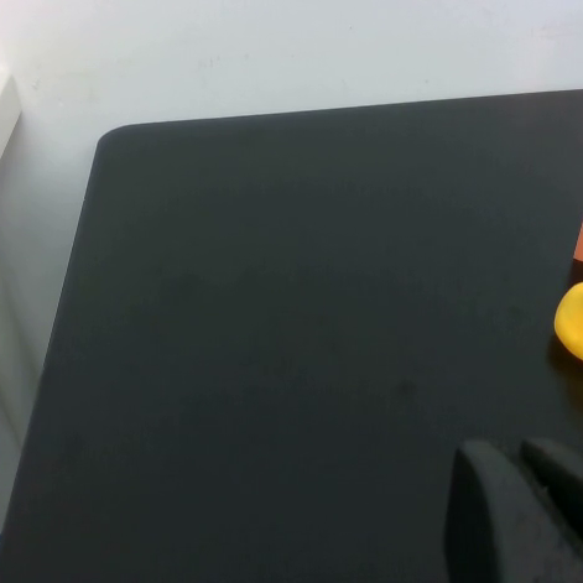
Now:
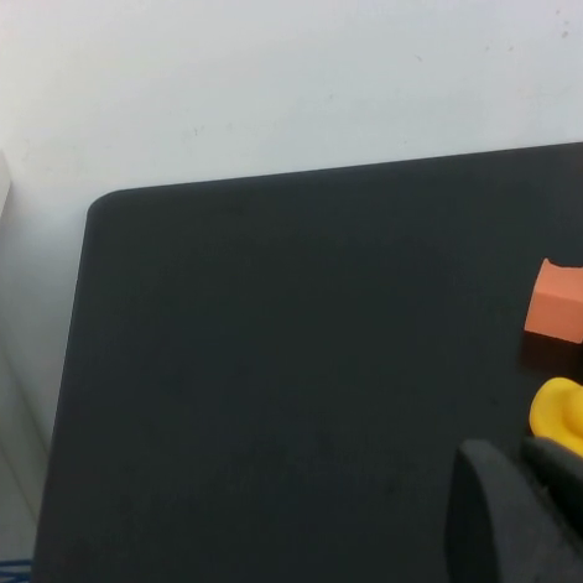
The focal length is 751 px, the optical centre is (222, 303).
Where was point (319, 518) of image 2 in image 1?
[327, 413]
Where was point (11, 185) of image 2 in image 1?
[20, 115]
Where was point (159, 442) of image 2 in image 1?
[160, 343]
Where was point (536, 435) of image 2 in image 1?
[563, 340]
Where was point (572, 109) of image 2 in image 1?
out of view
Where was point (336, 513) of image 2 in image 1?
[344, 409]
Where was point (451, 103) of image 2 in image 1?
[476, 39]
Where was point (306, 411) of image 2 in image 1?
[316, 318]
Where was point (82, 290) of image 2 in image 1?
[87, 209]
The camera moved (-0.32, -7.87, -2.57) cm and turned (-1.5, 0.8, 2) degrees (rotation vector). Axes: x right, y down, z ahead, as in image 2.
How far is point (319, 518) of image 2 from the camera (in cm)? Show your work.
Same point in image 1: (327, 413)
Lens distortion: small
Without the rotation = (327, 413) rotated by (1.5, -0.8, -2) degrees = (319, 389)
Parallax in y = 389 − 518 = -129 px
Pixels from centre = 389 − 303 = 86 px
Depth = (focal length × move down − pixels from centre × move ahead) / parallax = (751 × (-7.87) − 86 × (-2.57)) / (-129) = (-5910.37 − (-221.02)) / (-129) = -5689.35 / (-129) = 44.1 cm
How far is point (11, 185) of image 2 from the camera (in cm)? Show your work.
Same point in image 1: (20, 115)
Lens distortion: small
Without the rotation = (20, 115) rotated by (1.5, -0.8, -2) degrees = (0, 101)
Parallax in y = 101 − 185 = -84 px
Pixels from centre = 101 − 303 = -202 px
Depth = (focal length × move down − pixels from centre × move ahead) / parallax = (751 × (-7.87) − (-202) × (-2.57)) / (-84) = (-5910.37 − 519.14) / (-84) = -6429.51 / (-84) = 76.5 cm
